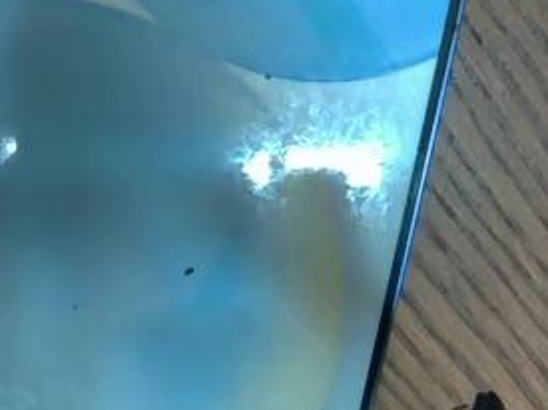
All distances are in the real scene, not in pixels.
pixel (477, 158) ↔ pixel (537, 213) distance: 1.6 centimetres
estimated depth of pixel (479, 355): 13.0 centimetres
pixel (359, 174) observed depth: 10.2 centimetres
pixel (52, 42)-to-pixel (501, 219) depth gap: 3.8 centimetres
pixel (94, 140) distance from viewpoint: 9.0 centimetres
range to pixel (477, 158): 12.0 centimetres
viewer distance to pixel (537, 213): 12.5 centimetres
